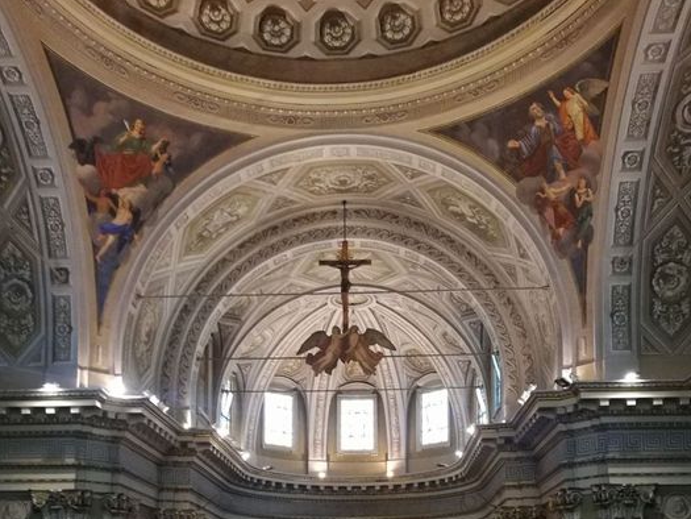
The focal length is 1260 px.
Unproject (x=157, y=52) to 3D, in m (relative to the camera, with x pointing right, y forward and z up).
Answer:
(-3.26, 21.89, 3.59)

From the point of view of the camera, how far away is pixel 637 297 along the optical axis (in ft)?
72.6

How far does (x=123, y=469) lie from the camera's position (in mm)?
23433

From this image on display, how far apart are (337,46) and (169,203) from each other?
426cm

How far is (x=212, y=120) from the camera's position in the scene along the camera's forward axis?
23.1 metres

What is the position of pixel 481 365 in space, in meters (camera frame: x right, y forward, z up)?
(3.46, 32.11, -2.70)

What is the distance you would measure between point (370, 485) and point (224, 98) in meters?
16.7

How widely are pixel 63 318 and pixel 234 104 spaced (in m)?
4.99

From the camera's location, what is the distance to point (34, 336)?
2283 centimetres

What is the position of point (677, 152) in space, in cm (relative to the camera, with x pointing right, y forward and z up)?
(545, 2077, 176)

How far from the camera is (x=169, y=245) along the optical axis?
81.7 feet

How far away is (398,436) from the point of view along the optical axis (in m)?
39.2

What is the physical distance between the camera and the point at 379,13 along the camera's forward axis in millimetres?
22838

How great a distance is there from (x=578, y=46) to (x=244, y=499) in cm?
1802

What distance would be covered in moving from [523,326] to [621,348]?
198 inches

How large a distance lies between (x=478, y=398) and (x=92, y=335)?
1419 cm

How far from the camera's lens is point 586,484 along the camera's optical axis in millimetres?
21811

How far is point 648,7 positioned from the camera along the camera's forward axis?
18.7 meters

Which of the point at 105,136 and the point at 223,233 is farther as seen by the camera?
the point at 223,233

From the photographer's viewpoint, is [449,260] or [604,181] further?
[449,260]

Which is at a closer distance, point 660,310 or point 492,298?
point 660,310
